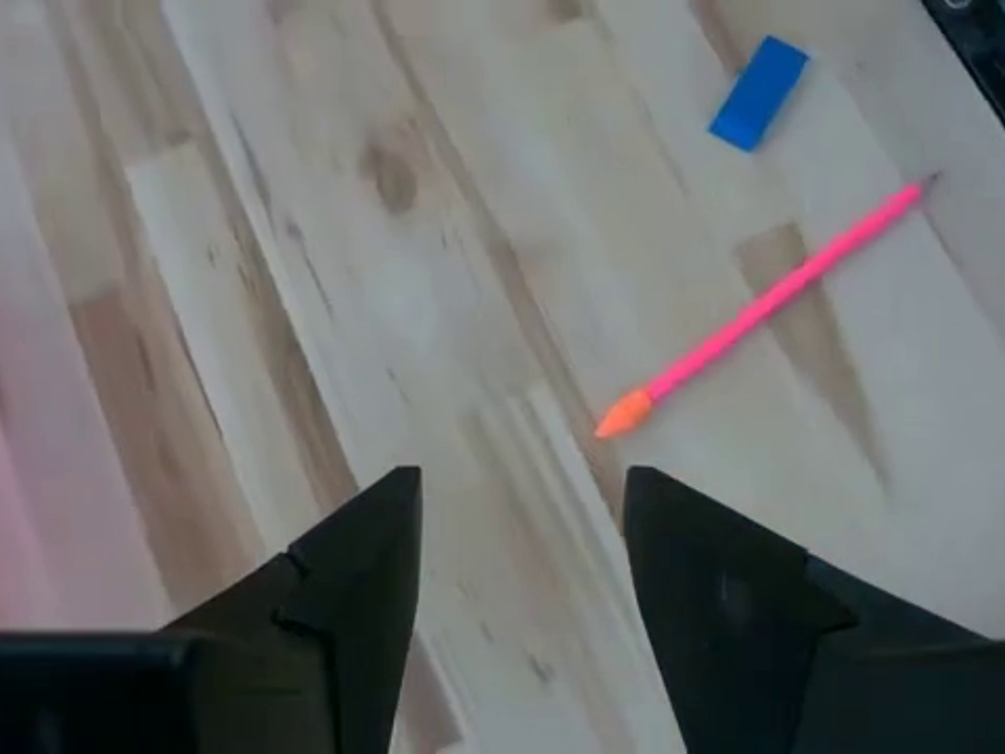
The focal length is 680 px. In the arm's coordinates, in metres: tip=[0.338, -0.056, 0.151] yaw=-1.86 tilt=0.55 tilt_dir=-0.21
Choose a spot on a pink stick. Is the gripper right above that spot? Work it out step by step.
Pink stick: at (876, 223)
Where the gripper would land: (522, 514)
Offset right in the image ≈ 0.150 m
Offset up in the image ≈ 0.119 m
Image right, in the arm's axes = (cos(yaw), sin(yaw)) = (cos(-1.86), sin(-1.86)) = (-0.285, -0.958)
Image up, in the arm's axes = (-sin(yaw), cos(yaw)) = (0.958, -0.285)
Move = offset right × image right + offset up × image up = 0.150 × (-0.285, -0.958) + 0.119 × (0.958, -0.285) = (0.071, -0.178) m
Target = tip + move = (0.338, -0.056) + (0.071, -0.178) = (0.409, -0.234) m
Distance to move = √(0.071² + (-0.178)²) = 0.192 m
Lined up (within 0.02 m)? 0.192 ≥ 0.02, so no
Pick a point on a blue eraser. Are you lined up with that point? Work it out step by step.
Blue eraser: at (769, 80)
Where the gripper would land: (522, 514)
Offset right in the image ≈ 0.111 m
Offset up in the image ≈ 0.184 m
Image right, in the arm's axes = (cos(yaw), sin(yaw)) = (cos(-1.86), sin(-1.86)) = (-0.285, -0.958)
Image up, in the arm's axes = (-sin(yaw), cos(yaw)) = (0.958, -0.285)
Move = offset right × image right + offset up × image up = 0.111 × (-0.285, -0.958) + 0.184 × (0.958, -0.285) = (0.145, -0.159) m
Target = tip + move = (0.338, -0.056) + (0.145, -0.159) = (0.483, -0.215) m
Distance to move = √(0.145² + (-0.159)²) = 0.215 m
Lined up (within 0.02 m)? 0.215 ≥ 0.02, so no
